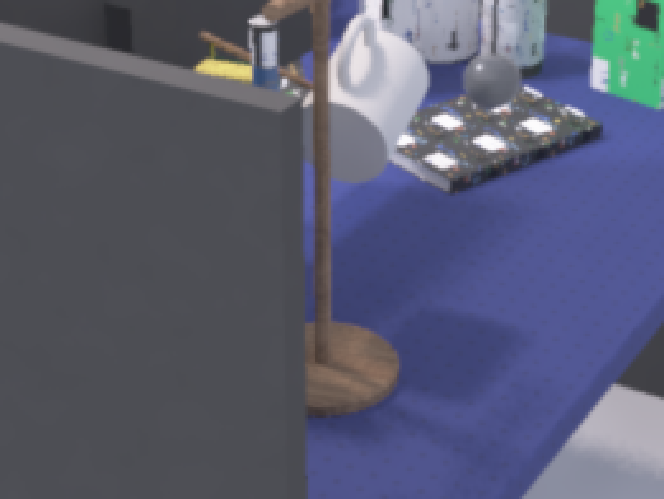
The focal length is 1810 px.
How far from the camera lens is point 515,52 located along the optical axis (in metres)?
1.908

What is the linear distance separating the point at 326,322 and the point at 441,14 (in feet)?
2.037

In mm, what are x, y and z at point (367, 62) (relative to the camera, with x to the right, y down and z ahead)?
(27, -143, 1381)

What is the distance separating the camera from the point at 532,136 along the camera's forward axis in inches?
69.55

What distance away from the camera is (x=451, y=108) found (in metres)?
1.824

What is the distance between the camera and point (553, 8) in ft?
7.925

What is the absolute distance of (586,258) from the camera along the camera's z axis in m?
1.589

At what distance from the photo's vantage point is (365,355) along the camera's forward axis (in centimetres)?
143.0

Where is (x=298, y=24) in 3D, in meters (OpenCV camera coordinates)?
(-0.030, -0.202, 1.620)

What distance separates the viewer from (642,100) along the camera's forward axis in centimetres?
186.7

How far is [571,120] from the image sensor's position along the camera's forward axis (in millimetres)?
1797

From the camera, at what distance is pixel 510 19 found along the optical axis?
1.891 m

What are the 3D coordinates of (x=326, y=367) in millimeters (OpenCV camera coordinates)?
(-4, 91, 1415)
